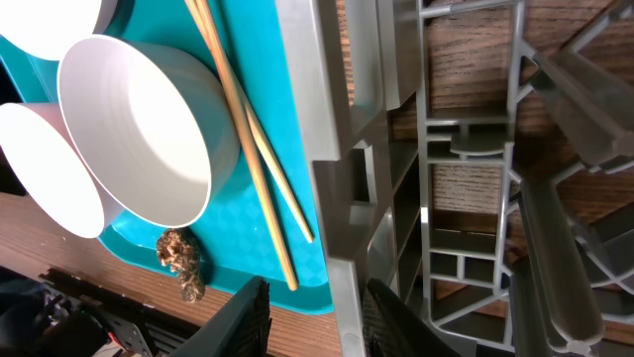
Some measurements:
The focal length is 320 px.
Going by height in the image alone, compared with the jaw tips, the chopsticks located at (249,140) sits higher.
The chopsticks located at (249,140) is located 125 mm from the end effector's fingertips.
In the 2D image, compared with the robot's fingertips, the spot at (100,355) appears lower.
